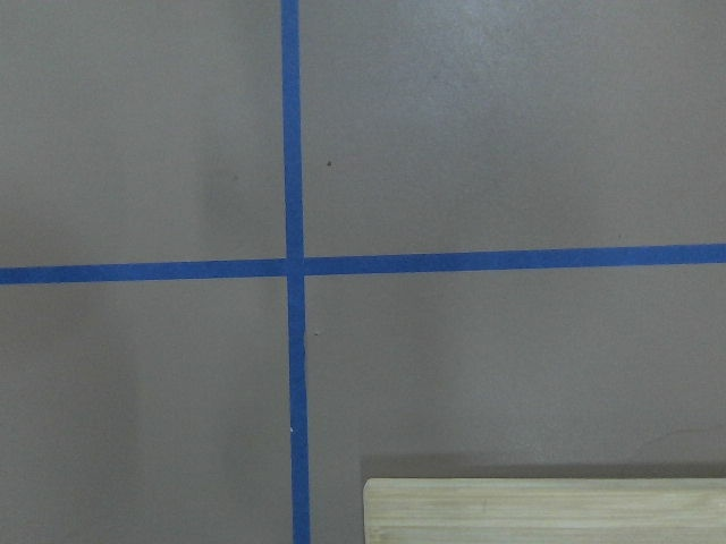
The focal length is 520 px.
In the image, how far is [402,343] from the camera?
29.0 cm

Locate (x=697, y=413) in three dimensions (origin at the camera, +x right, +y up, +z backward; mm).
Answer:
(174, -75, -274)

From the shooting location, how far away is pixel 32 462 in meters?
0.314

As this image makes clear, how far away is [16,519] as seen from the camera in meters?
0.315

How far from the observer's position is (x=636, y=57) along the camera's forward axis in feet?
0.905

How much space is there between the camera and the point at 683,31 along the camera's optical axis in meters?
0.273

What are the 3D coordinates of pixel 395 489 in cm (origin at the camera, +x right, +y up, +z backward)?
(1.6, -11.6, -27.8)

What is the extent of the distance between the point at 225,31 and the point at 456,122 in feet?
0.466

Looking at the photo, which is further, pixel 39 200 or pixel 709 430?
pixel 39 200

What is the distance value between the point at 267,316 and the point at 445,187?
0.123m

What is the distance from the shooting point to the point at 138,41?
30.5cm

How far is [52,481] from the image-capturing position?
1.025ft

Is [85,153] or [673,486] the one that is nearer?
[673,486]

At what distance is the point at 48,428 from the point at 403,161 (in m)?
0.262

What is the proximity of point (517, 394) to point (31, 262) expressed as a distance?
29.3 centimetres

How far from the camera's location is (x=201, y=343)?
0.302 m

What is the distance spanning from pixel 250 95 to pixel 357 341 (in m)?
0.152

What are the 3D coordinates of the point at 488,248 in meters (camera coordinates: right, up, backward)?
(0.067, 0.012, -0.285)

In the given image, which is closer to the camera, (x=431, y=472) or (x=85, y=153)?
(x=431, y=472)

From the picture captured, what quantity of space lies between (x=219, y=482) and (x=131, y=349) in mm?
93

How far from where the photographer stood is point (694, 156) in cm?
27.3
